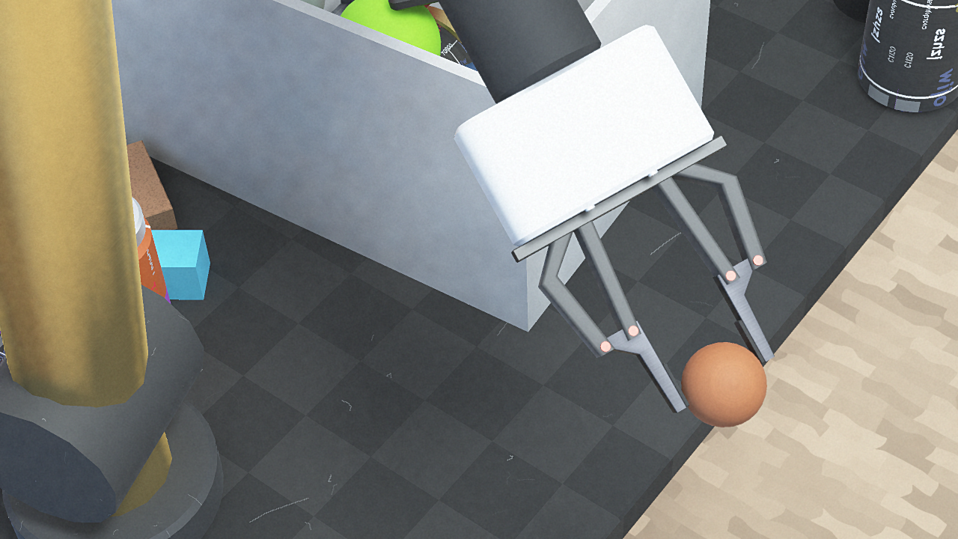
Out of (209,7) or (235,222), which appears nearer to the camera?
(209,7)

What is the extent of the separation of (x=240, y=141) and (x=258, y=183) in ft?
0.130

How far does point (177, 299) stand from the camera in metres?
1.223

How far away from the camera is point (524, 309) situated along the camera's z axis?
1176 millimetres

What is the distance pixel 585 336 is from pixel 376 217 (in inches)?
17.11

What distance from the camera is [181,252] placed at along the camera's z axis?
120.5cm

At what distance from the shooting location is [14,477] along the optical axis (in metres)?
1.018

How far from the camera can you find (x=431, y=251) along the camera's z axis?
46.88 inches

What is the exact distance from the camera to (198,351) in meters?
1.048

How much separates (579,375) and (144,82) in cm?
38.7

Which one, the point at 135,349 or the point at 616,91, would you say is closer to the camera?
the point at 616,91

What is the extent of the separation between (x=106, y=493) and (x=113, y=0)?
0.384 m

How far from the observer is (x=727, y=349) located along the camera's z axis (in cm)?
78.9

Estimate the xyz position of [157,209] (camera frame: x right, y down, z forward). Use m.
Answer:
(-0.235, -0.044, 1.250)

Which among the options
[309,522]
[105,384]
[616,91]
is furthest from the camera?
[309,522]

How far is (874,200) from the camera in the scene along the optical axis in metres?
1.262

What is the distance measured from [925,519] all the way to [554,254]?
141.1 centimetres

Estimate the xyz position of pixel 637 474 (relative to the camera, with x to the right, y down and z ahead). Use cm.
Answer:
(10.3, 13.3, 111.0)

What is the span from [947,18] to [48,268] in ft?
2.282

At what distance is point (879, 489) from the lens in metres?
2.101

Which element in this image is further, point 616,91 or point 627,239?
point 627,239

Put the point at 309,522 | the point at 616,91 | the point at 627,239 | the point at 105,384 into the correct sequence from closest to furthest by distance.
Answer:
the point at 616,91 < the point at 105,384 < the point at 309,522 < the point at 627,239

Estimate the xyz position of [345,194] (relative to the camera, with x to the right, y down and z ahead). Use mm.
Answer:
(-94, -53, 1203)
